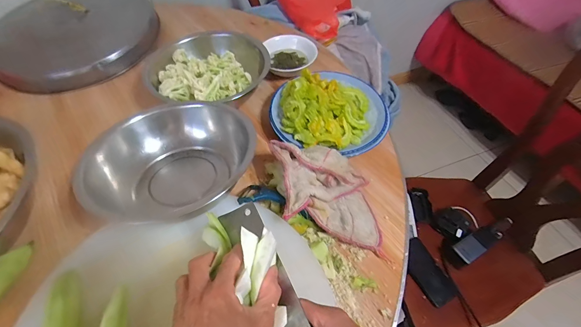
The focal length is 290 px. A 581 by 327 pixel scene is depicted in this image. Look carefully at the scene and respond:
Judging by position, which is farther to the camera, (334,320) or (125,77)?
(125,77)

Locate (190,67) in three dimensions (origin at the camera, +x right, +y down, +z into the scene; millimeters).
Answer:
(-224, -215, 643)

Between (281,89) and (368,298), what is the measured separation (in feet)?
1.42

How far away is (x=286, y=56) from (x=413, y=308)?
675 mm

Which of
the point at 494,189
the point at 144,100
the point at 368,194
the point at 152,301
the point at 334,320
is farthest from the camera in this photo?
the point at 494,189

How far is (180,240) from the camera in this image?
0.44m

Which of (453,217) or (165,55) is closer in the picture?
(165,55)

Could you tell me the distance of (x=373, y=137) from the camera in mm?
569

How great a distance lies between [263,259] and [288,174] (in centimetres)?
17.7

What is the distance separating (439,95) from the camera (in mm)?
1549

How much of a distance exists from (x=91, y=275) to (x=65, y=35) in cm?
64.4

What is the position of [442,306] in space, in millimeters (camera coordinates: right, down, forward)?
(353, 329, 684)

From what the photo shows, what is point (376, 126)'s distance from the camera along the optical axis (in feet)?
1.92

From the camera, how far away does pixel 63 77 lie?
2.280 ft

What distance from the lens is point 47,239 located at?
476 millimetres

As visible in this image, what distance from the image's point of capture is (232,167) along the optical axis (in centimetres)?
53.6

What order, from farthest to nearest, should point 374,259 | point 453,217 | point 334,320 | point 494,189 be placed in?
point 494,189 > point 453,217 > point 374,259 > point 334,320

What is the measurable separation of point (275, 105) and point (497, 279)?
65.6 centimetres

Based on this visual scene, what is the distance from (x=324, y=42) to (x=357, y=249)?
767 mm

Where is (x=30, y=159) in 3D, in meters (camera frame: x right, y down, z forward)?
(-0.437, -0.008, 0.480)

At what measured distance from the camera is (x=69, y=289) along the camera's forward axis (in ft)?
1.23

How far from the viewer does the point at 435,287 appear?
2.295 feet

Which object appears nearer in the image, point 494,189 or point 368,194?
point 368,194
